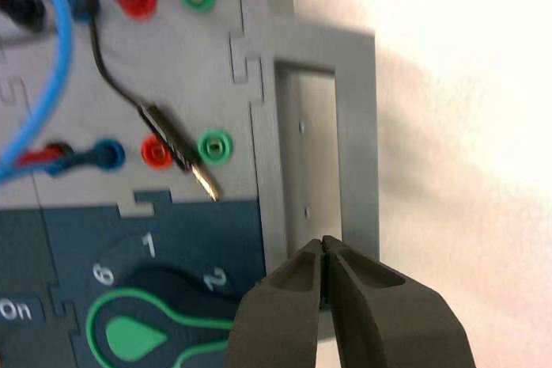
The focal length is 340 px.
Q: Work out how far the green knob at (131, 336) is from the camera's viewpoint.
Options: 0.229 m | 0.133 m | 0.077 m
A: 0.133 m
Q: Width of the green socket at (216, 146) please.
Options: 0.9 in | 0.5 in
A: 0.5 in
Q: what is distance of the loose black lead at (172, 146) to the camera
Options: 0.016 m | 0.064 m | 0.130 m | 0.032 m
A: 0.130 m
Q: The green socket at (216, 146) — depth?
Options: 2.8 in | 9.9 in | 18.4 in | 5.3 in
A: 5.3 in
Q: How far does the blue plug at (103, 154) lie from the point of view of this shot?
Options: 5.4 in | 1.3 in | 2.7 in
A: 5.4 in
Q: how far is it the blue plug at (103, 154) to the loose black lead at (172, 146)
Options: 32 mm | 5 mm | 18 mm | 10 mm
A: 32 mm
